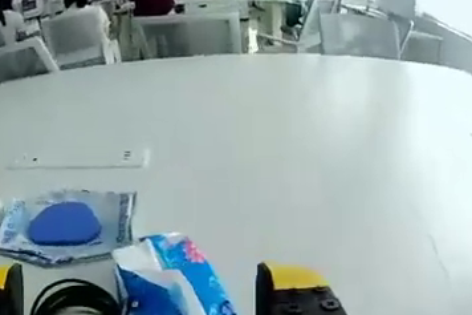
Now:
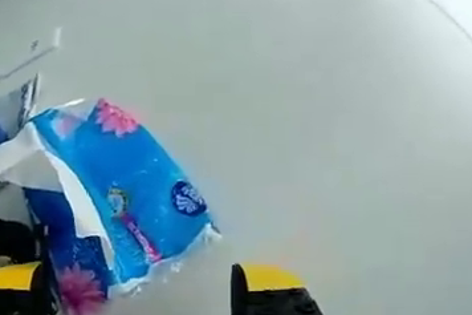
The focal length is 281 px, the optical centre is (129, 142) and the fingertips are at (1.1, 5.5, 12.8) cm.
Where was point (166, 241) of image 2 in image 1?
out of view
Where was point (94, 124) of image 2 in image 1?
[181, 251]
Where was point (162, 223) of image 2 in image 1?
out of view
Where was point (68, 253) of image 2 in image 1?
out of view
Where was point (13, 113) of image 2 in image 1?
[110, 211]
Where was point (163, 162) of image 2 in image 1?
[216, 286]
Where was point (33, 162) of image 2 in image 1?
[157, 270]
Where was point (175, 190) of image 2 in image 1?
[223, 304]
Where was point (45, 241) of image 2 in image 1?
[131, 309]
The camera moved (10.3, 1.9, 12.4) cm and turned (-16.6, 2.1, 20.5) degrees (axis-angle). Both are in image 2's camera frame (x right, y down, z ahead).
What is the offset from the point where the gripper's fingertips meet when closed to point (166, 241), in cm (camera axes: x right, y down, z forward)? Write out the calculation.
In image 1: out of view, so can't triangulate
Estimated depth ≈ 15.1 cm
Right of the camera ≈ 2.1 cm
Down from the camera ≈ 5.6 cm
From the fingertips = (right, down, depth) - fingertips = (2.1, 5.6, 15.1) - (1.1, 5.5, 12.8) = (1.0, 0.1, 2.3) cm
Between the fingers? no
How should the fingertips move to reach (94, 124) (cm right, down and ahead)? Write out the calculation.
In image 1: (181, 251)
Lens distortion: too large to triangulate
Estimated depth ≈ 19.3 cm
Right of the camera = (x - centre x) × depth / focal length = (94 - 129) × 19.3 / 281 = -2.4 cm
Down from the camera = (y - centre y) × depth / focal length = (124 - 142) × 19.3 / 281 = -1.2 cm
From the fingertips = (right, down, depth) - fingertips = (-2.4, -1.2, 19.3) - (1.1, 5.5, 12.8) = (-3.5, -6.7, 6.5) cm
Between the fingers? no
